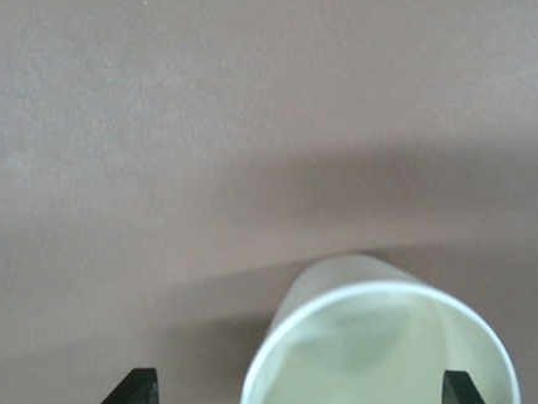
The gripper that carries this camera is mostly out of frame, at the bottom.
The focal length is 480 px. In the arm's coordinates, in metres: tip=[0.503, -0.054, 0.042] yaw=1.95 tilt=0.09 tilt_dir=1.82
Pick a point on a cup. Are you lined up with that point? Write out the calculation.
Cup: pixel (341, 398)
Going straight down, the gripper lands at: (297, 355)
Offset right in the image ≈ 0.017 m
Offset up in the image ≈ -0.016 m
Image right, in the arm's axes = (cos(yaw), sin(yaw)) = (cos(1.95), sin(1.95)) = (-0.370, 0.929)
Image up, in the arm's axes = (-sin(yaw), cos(yaw)) = (-0.929, -0.370)
Move = offset right × image right + offset up × image up = 0.017 × (-0.370, 0.929) + (-0.016) × (-0.929, -0.370) = (0.009, 0.022) m
Goal = tip + move = (0.503, -0.054) + (0.009, 0.022) = (0.512, -0.032) m
Distance to move = √(0.009² + 0.022²) = 0.024 m
Lined up (within 0.02 m)? 0.024 ≥ 0.02, so no
